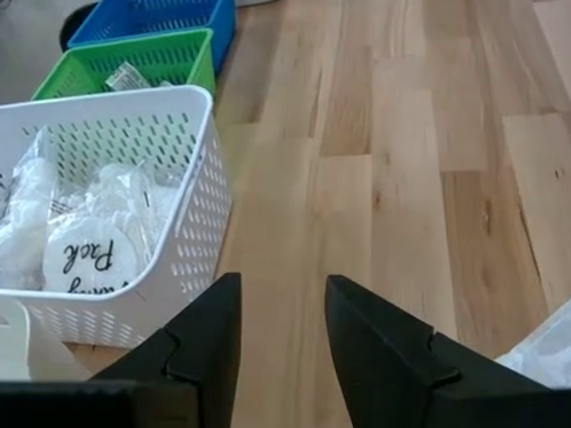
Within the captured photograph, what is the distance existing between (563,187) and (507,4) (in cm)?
21.7

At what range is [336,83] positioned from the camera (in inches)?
14.99

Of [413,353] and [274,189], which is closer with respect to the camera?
[413,353]

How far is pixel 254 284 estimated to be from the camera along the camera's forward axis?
0.879 feet

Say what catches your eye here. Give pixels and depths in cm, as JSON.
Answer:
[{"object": "white lattice basket", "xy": [71, 210], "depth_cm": 25.0}]

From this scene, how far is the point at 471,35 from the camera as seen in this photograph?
0.387 m

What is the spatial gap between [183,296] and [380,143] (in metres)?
0.185

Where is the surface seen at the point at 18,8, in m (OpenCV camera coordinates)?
(-2.069, -1.592, 3.194)

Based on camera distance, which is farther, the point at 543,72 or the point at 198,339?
the point at 543,72

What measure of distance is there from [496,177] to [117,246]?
239mm

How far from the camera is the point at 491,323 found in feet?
0.750

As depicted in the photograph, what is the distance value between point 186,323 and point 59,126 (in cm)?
27.5

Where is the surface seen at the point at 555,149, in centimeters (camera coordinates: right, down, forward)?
(17.2, -4.1, 29.3)

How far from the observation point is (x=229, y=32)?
17.51 inches

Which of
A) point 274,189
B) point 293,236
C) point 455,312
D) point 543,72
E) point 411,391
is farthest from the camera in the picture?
point 543,72

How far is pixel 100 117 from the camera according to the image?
0.940 feet

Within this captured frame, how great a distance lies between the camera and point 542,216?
0.264 m

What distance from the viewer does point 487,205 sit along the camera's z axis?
275mm
